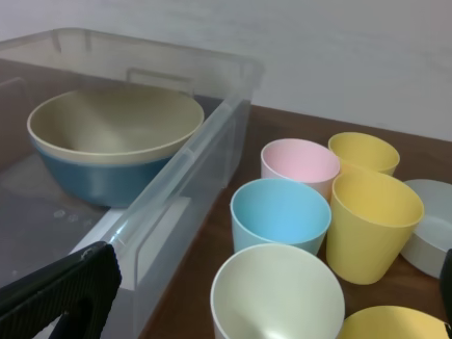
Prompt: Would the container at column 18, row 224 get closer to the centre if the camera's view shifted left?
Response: yes

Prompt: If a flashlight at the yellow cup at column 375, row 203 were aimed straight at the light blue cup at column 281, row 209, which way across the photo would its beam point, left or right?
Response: left

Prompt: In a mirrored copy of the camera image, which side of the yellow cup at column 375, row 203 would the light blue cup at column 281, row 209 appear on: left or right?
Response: right

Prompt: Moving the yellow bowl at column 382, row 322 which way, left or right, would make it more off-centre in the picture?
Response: right

